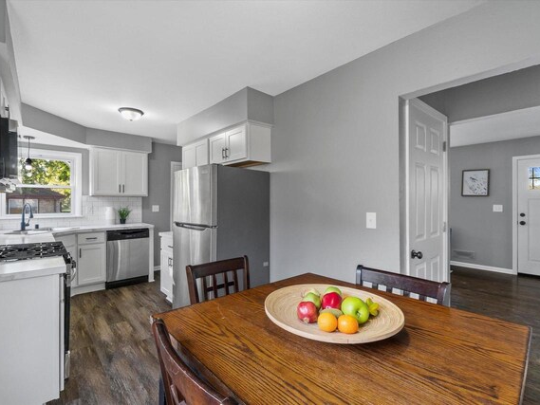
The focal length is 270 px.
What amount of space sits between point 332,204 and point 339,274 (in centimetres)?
59

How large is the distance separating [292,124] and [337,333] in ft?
7.18

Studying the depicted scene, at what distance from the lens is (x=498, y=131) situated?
428 centimetres

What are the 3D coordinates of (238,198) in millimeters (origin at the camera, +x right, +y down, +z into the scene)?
(-314, -36, 2689)

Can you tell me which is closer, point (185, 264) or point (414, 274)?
point (414, 274)

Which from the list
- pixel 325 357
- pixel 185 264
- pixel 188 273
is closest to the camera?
pixel 325 357

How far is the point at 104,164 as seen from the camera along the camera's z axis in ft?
13.8

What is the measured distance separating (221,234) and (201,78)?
1.47 m

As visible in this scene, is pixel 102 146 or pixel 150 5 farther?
pixel 102 146

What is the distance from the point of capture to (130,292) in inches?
148

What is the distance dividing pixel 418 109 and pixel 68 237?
4187mm

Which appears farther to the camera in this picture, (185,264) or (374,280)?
(185,264)

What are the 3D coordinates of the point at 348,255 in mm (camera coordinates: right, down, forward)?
(638, 434, 2240)

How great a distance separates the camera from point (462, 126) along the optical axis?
13.1 ft

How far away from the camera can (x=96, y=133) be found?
161 inches

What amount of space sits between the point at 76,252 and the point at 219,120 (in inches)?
104

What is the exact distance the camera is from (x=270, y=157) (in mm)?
2968

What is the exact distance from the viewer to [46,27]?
5.71 ft

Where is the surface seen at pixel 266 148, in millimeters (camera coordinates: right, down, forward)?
(-46, -581, 2932)

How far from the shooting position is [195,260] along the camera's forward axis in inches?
105

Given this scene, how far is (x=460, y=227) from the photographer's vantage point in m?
5.38

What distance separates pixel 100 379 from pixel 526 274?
6.16 metres

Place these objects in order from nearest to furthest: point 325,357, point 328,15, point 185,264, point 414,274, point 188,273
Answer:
1. point 325,357
2. point 188,273
3. point 328,15
4. point 414,274
5. point 185,264
